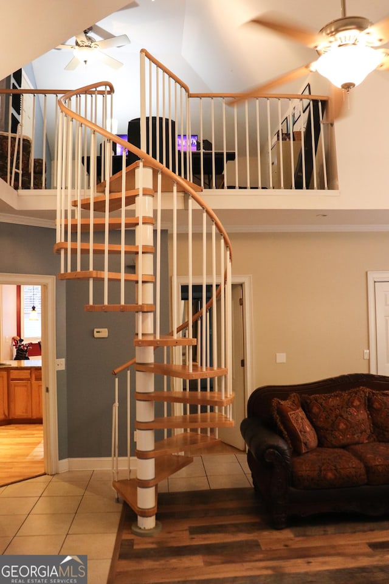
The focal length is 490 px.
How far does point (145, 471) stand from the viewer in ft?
11.9

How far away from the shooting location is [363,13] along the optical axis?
4.66 m

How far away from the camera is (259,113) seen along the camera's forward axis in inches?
266

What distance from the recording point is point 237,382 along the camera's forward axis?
584 centimetres

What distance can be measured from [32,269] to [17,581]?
115 inches

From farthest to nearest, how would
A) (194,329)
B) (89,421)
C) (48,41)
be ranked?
1. (194,329)
2. (89,421)
3. (48,41)

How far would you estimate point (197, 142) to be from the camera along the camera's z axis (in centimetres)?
586

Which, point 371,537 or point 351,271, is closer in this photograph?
point 371,537

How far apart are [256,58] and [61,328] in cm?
404

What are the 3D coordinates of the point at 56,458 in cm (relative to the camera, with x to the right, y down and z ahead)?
(-144, 173, 506)

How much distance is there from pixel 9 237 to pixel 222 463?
10.6ft

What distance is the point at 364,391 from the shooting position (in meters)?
4.60

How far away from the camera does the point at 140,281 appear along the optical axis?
11.2 feet

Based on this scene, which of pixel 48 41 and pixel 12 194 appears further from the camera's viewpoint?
pixel 12 194

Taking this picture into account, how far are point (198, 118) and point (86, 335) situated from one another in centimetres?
384

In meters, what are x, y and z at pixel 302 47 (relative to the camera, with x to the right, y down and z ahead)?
(1.18, -2.66, 5.29)

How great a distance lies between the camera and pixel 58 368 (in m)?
5.14

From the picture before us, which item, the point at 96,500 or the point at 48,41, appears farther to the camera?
the point at 96,500

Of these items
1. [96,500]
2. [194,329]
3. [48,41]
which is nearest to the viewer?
[48,41]

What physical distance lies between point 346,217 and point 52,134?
15.9 ft

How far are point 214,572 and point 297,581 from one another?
0.52 meters

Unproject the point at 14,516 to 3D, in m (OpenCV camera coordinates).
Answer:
(-1.46, 1.83, 3.96)

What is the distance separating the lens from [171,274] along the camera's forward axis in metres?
5.55
